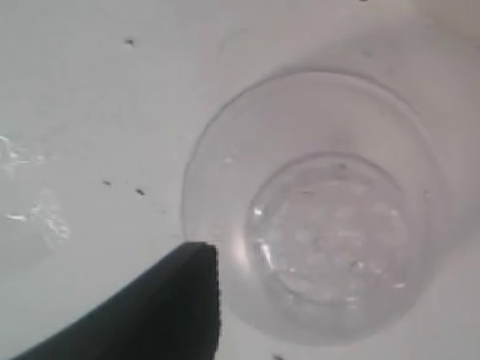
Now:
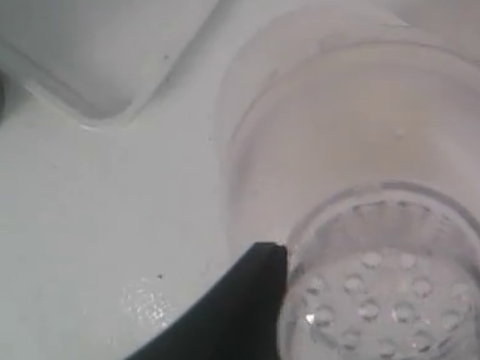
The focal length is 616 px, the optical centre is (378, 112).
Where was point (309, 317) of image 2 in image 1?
moved
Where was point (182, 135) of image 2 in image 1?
out of view
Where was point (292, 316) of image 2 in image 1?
moved
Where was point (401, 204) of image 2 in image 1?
moved
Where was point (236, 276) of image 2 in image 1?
on the gripper
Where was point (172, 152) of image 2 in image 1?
out of view
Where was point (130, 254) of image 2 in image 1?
out of view
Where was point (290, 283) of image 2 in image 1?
moved
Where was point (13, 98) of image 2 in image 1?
out of view
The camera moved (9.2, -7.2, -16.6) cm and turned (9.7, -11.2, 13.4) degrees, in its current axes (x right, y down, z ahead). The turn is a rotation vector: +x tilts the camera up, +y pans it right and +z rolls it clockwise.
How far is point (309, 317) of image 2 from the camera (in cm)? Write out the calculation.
In image 1: it moved, so can't triangulate
Estimated depth ≈ 10.3 cm
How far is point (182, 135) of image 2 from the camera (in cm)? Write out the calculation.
In image 1: out of view, so can't triangulate
Estimated depth ≈ 40.2 cm
